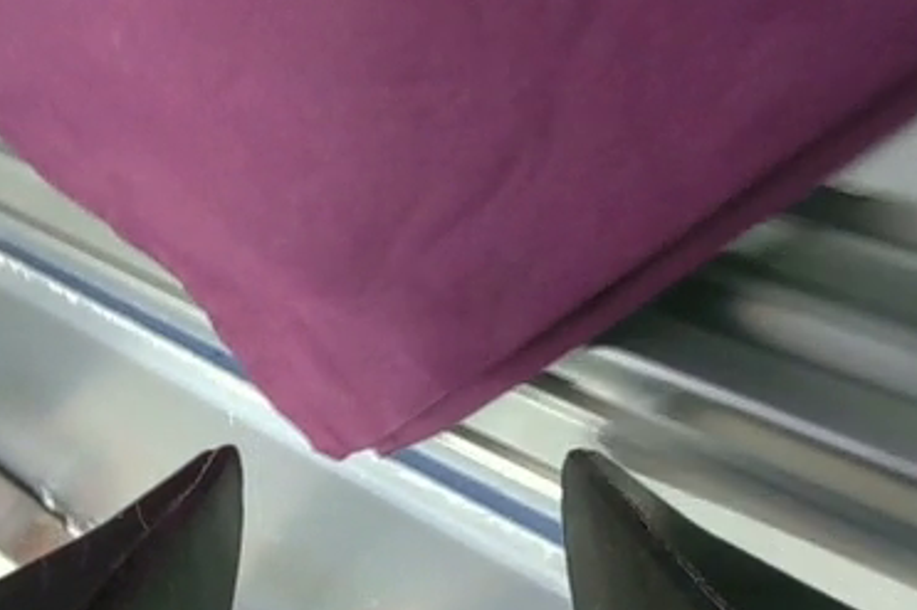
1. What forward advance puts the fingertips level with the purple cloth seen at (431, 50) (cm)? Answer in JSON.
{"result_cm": 1.1}
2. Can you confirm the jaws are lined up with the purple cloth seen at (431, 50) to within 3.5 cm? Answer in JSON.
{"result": false}
